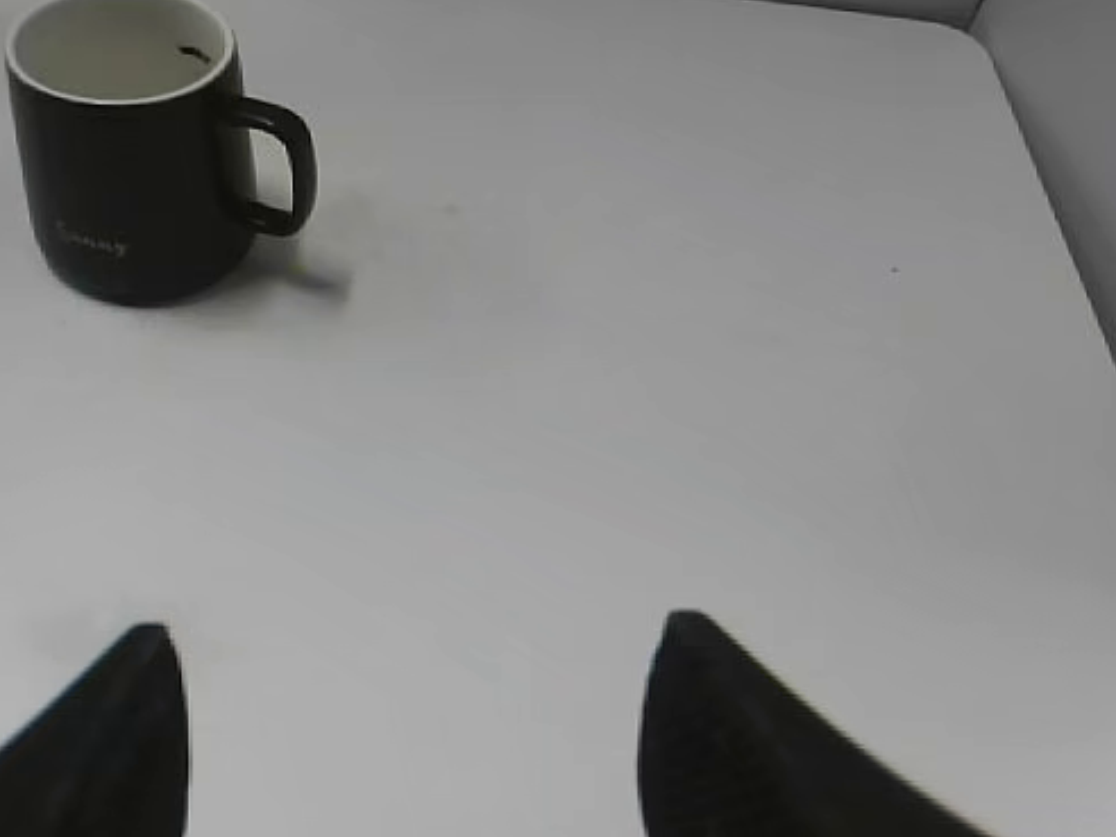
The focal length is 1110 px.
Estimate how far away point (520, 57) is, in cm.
56.4
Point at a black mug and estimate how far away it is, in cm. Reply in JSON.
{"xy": [134, 112], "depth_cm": 37.5}
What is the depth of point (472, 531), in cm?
38.2
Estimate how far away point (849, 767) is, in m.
0.089
